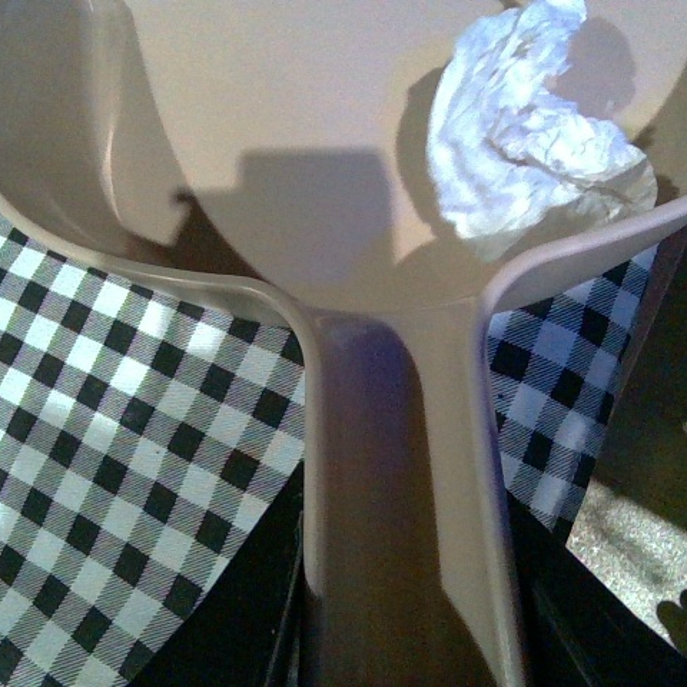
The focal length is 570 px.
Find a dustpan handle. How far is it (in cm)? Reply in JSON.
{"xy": [407, 544], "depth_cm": 8.2}
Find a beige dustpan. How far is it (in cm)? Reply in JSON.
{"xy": [279, 113], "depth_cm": 17.7}
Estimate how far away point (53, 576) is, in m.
0.179
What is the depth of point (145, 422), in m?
0.184
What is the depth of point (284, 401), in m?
0.174
